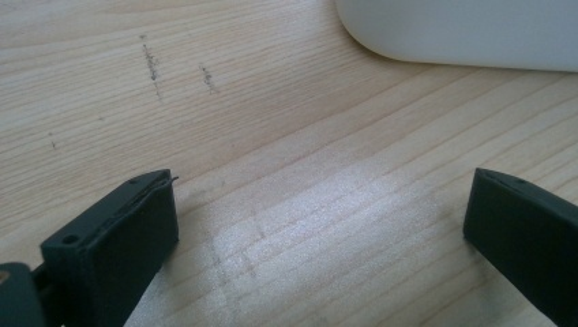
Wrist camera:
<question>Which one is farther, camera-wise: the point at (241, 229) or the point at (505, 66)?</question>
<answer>I'd go with the point at (505, 66).</answer>
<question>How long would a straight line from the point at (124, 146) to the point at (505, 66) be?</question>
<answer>They're about 6.3 inches apart.</answer>
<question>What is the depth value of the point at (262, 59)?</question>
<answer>The depth is 5.1 inches.</answer>
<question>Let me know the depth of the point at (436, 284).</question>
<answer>Its depth is about 3.5 inches.</answer>
